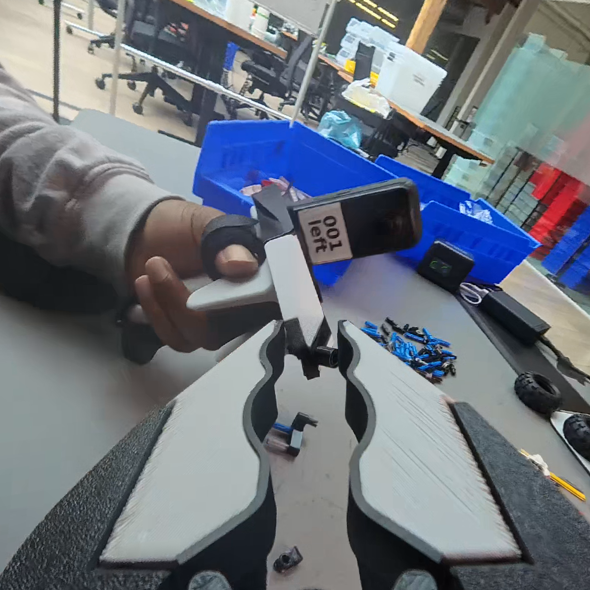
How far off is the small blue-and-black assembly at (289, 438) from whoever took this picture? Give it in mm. 271 mm.
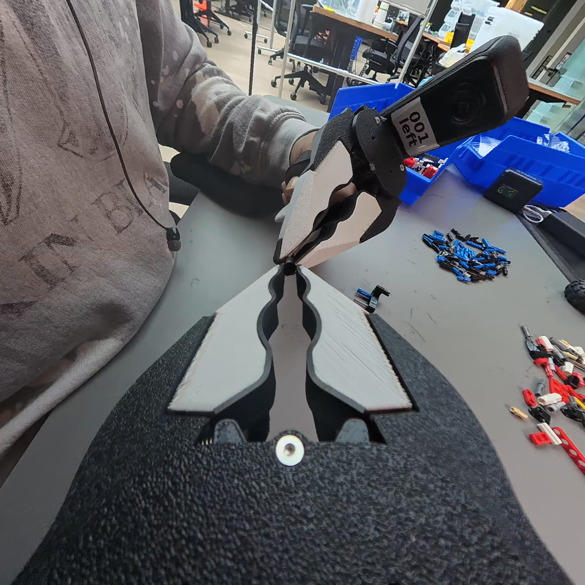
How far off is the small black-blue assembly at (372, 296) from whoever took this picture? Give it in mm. 265 mm.
